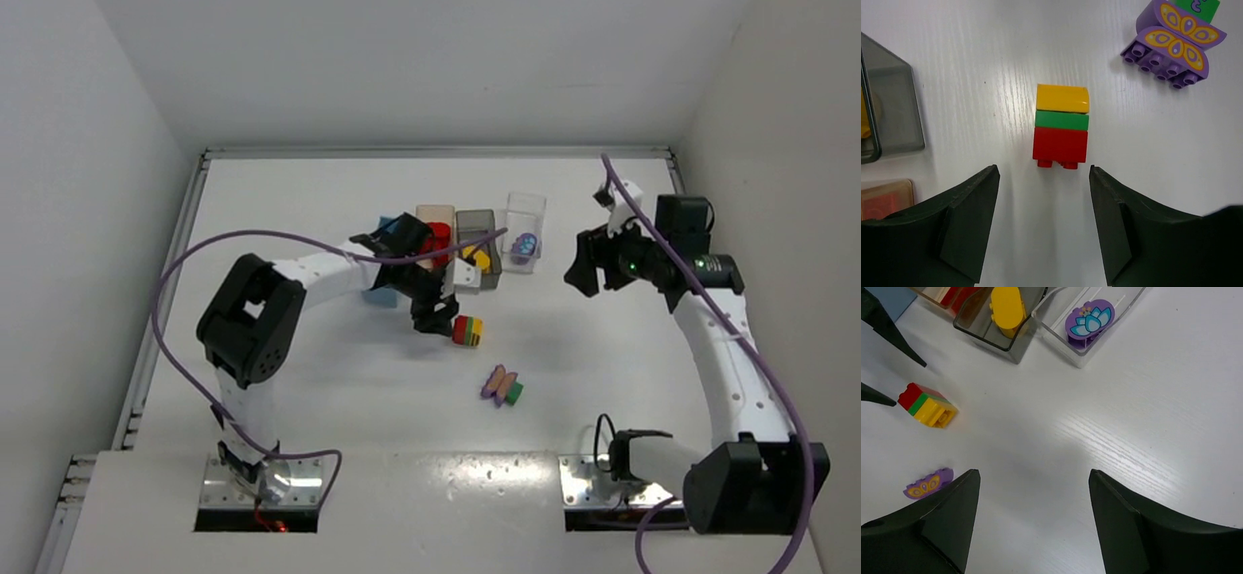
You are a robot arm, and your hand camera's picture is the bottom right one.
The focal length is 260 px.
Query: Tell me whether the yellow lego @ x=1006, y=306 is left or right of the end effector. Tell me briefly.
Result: Left, no doubt.
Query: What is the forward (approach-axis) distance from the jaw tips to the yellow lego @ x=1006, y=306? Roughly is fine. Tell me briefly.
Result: Still 26 centimeters.
